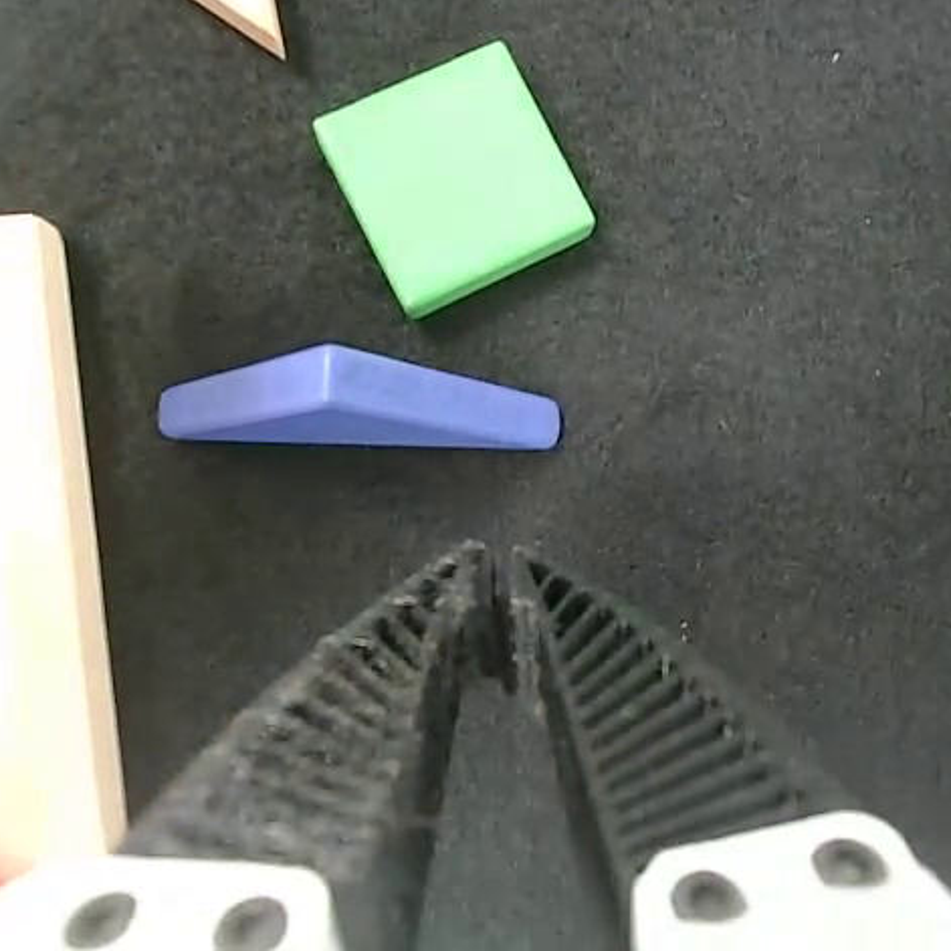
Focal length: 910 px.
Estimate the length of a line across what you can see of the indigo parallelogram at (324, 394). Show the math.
Real size ≈ 6.6 cm
Opposite edges: (164, 390), (554, 401)
Apparent size = √((554 - 164)² + (401 - 390)²) = 390 px
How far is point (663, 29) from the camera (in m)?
0.172
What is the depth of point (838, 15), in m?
0.175
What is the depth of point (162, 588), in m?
0.156
